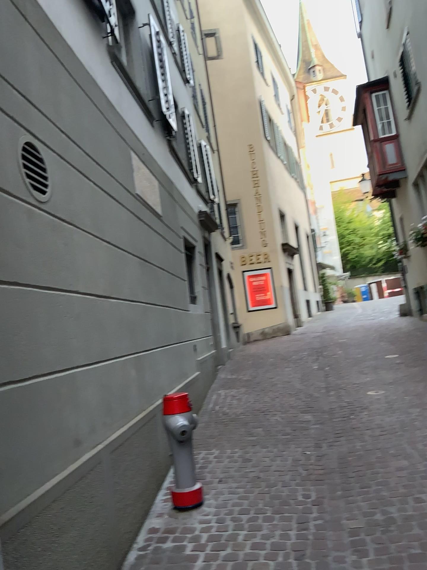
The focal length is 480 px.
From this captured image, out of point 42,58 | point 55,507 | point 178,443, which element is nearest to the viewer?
point 55,507

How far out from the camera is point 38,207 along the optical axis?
241 cm

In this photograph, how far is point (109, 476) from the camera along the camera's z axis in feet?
8.77

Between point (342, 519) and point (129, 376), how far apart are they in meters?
1.68

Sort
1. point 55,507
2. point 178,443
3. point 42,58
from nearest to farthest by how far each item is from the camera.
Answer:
point 55,507
point 42,58
point 178,443

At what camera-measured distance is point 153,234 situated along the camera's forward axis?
4.94 m

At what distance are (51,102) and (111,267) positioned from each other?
1.16 meters

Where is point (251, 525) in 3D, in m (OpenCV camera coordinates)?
(0.23, 1.49, 2.93)

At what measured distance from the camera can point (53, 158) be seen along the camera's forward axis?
2701 millimetres

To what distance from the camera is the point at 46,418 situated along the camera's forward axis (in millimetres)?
2127

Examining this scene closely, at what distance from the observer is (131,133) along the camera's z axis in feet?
15.3

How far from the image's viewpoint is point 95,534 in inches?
94.0

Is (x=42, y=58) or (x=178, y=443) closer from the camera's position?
(x=42, y=58)

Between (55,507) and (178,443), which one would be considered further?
(178,443)

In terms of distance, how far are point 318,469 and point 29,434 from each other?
8.11 ft

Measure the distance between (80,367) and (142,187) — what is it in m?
2.61

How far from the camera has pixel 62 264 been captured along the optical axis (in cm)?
258

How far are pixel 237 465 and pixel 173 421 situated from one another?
3.31ft

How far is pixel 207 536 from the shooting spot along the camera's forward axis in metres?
2.87

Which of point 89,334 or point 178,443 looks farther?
point 178,443

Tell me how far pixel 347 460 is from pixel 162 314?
7.26ft

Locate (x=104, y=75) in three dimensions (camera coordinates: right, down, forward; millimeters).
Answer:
(-946, -1788, 4102)

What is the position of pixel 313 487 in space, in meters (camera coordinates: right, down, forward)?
(0.70, 1.45, 3.37)
